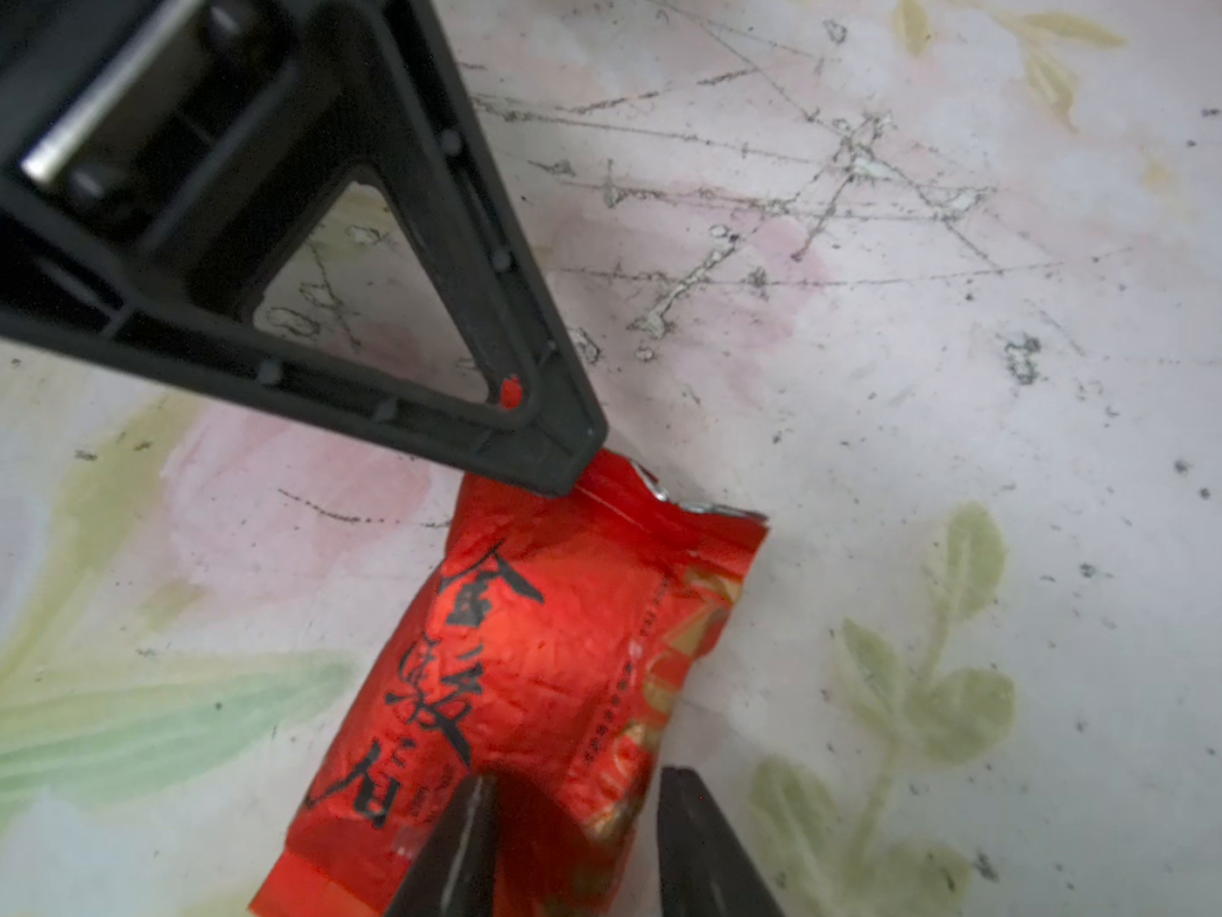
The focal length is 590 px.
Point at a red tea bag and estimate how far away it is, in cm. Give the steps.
Pixel: (525, 679)
Endpoints: (376, 661), (647, 788)
Size in pixels = √((647 - 376)² + (788 - 661)²) = 299 px
Real size ≈ 4.9 cm
Distance = focal length × real size / size in pixels = 590 × 4.9 / 299 = 9.7 cm
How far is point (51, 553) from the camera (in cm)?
13.6
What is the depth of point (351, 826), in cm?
9.5
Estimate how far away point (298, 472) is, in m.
0.14
